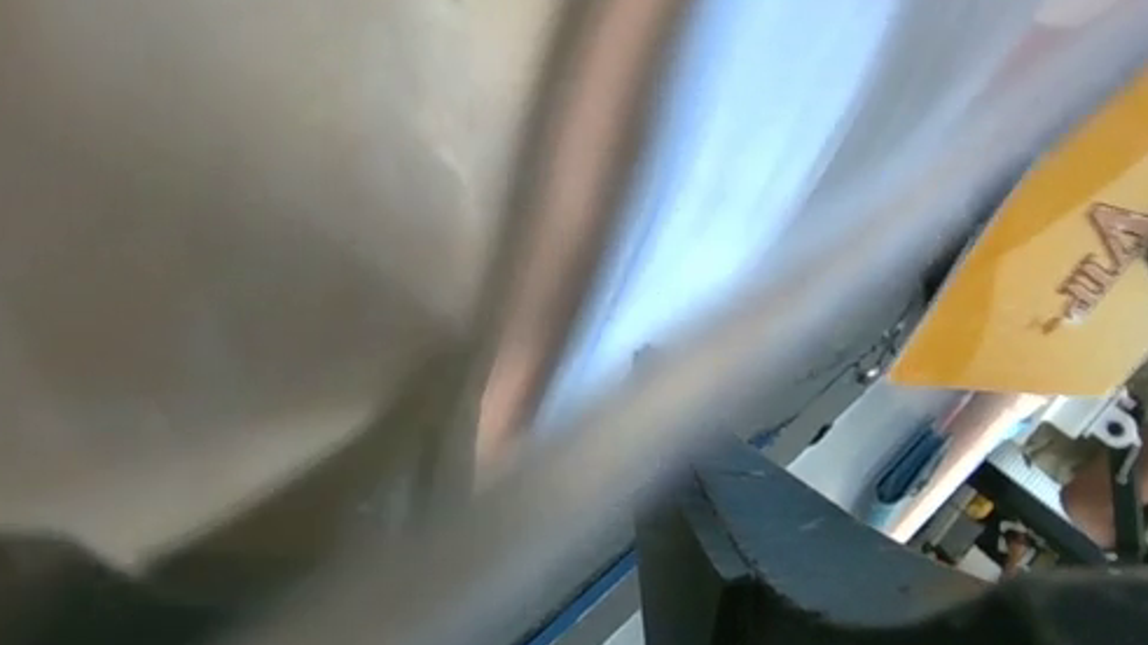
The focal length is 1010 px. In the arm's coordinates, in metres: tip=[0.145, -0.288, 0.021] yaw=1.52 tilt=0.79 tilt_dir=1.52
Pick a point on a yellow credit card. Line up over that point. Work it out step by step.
Yellow credit card: pixel (1053, 314)
Where the gripper would land: (506, 345)
Error right in the image: about 0.092 m
Error up in the image: about -0.028 m (as if seen from straight overhead; perspective puts the point's pixel above the landing spot)
Image right, in the arm's axes = (cos(yaw), sin(yaw)) = (cos(1.52), sin(1.52)) = (0.051, 0.999)
Image up, in the arm's axes = (-sin(yaw), cos(yaw)) = (-0.999, 0.051)
Move = error right * image right + error up * image up = 0.092 * (0.051, 0.999) + (-0.028) * (-0.999, 0.051) = (0.033, 0.090) m
New position = tip + move = (0.145, -0.288) + (0.033, 0.090) = (0.178, -0.198) m
Length of the move = sqrt(0.033^2 + 0.090^2) = 0.096 m
Already lined up (within 0.02 m)? 0.096 >= 0.02, so no
